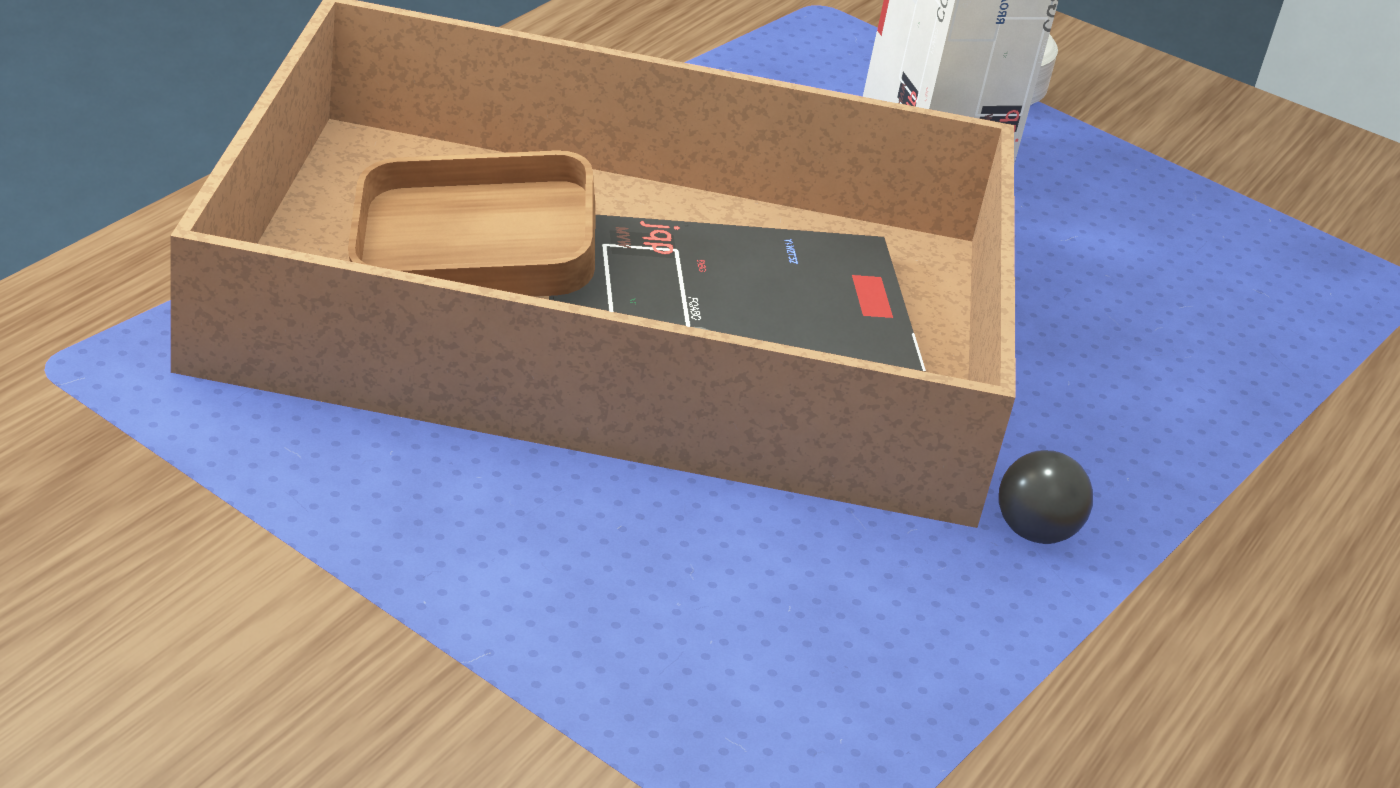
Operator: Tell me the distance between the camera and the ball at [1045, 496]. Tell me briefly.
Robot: Depth: 93.3 cm.
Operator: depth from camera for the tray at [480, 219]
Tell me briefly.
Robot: The depth is 107.2 cm.
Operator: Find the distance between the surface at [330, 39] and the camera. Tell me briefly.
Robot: 113.8 cm, roughly.
